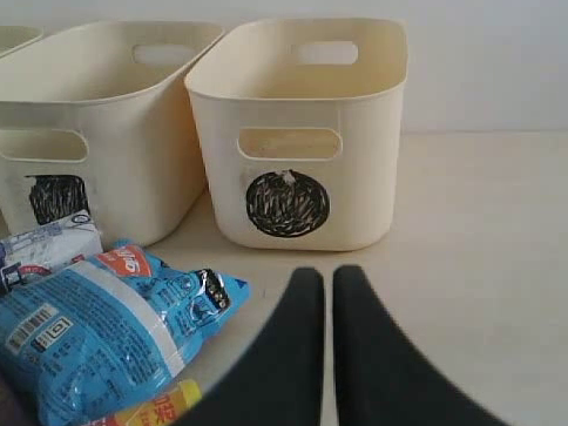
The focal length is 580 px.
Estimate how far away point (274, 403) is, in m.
0.070
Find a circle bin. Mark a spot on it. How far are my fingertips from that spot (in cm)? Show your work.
Where the fingertips would meet: at (328, 305), depth: about 12.0 cm
Circle bin: at (292, 120), depth: about 41.8 cm
Ahead = object depth - fingertip depth = 41.8 - 12.0 = 29.8 cm
Right of the fingertips: about -2.8 cm
Down from the fingertips: about -5.5 cm
Straight-line distance = sqrt(ahead^2 + right^2 + down^2) = sqrt(29.8^2 + (-2.8)^2 + (-5.5)^2) = 30.4 cm
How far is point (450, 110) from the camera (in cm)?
68.3
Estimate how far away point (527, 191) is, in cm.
56.8
